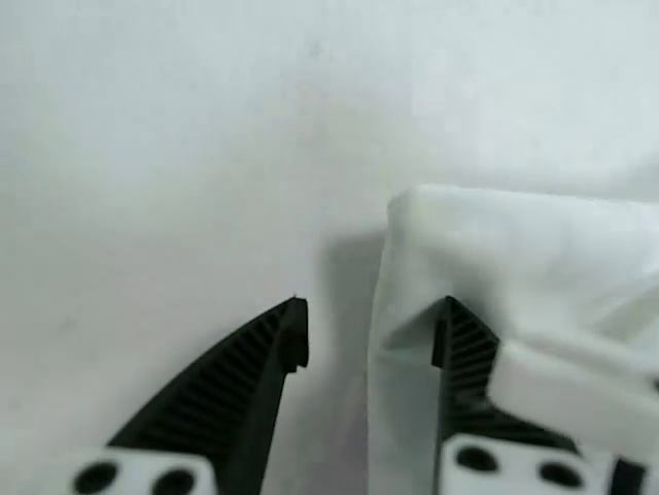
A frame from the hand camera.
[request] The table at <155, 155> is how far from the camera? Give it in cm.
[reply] 14cm
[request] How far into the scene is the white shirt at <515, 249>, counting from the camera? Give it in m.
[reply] 0.14m
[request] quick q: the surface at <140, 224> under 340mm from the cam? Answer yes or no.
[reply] yes
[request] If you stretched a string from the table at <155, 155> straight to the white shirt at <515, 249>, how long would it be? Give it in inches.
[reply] 4in
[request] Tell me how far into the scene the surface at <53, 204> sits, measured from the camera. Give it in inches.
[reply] 5in
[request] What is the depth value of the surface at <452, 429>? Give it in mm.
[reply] 82mm
